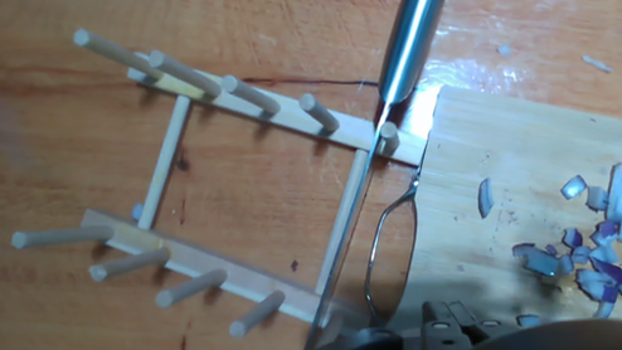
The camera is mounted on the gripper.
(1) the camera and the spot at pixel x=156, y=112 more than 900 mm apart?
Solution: no
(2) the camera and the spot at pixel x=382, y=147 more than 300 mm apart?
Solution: yes
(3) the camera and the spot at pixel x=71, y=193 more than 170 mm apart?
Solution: yes
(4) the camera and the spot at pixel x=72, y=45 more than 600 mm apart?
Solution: no
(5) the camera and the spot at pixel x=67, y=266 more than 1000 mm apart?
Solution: no
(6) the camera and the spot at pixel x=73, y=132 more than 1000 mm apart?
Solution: no
